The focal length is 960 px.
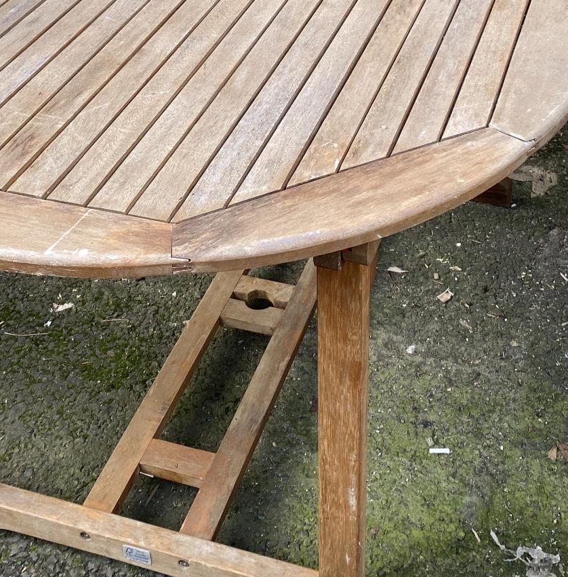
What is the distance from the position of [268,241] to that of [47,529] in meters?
1.06

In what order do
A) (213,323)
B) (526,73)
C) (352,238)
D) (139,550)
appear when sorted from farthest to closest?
1. (213,323)
2. (139,550)
3. (526,73)
4. (352,238)

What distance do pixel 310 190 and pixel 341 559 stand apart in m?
0.77

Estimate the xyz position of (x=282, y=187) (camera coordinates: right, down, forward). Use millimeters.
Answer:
(-1, -135, 1272)

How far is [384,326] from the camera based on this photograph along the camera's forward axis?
251 cm

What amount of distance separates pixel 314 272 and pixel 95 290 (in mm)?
610

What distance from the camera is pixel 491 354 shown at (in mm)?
2429

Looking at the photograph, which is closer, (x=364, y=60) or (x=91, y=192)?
(x=91, y=192)

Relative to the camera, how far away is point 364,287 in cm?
145

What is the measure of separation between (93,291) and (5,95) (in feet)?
4.01

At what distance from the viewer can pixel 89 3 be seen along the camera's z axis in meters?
1.69

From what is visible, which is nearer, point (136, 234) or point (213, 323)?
point (136, 234)

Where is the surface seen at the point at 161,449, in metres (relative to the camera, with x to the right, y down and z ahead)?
(-0.26, 0.35, 2.10)

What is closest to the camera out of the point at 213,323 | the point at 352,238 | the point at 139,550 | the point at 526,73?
the point at 352,238

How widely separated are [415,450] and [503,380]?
1.05ft

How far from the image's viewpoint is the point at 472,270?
2.69 metres

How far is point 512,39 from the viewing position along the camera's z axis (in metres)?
1.53

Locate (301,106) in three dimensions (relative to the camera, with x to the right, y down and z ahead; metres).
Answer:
(0.03, -0.27, 1.42)

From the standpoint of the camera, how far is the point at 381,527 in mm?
2036

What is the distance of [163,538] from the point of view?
75.4 inches

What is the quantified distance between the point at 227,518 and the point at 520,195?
1443mm

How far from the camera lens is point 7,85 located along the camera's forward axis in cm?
147
